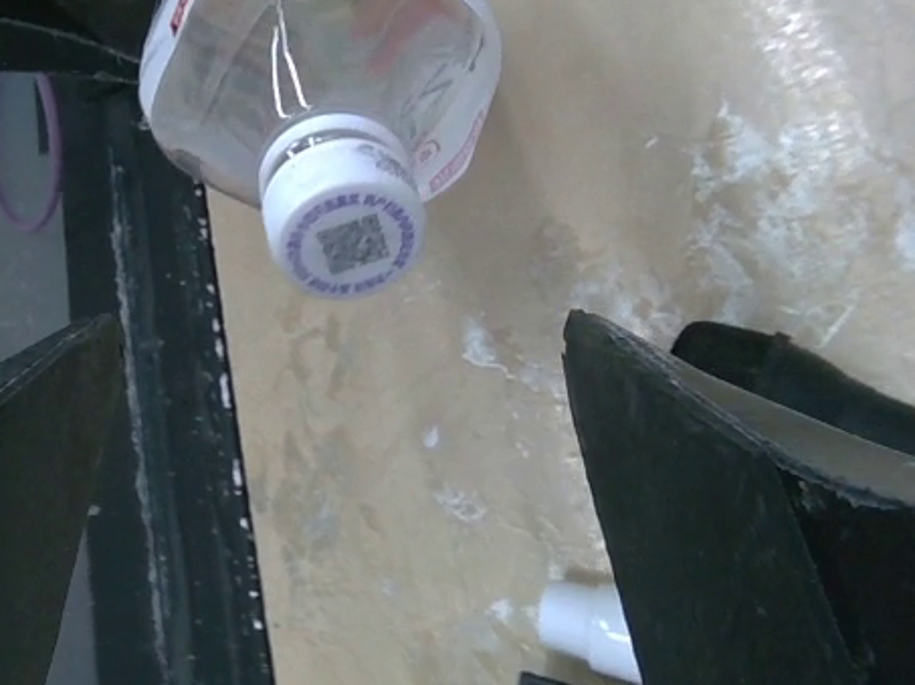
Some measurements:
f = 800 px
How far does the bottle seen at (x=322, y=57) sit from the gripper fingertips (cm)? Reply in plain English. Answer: The gap from the gripper tips to the bottle seen at (x=322, y=57) is around 5.8 cm.
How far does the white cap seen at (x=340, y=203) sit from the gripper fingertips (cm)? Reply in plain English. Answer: The gap from the gripper tips to the white cap seen at (x=340, y=203) is around 2.6 cm.
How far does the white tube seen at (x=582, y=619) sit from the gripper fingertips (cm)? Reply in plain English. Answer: The gap from the gripper tips to the white tube seen at (x=582, y=619) is around 20.8 cm.
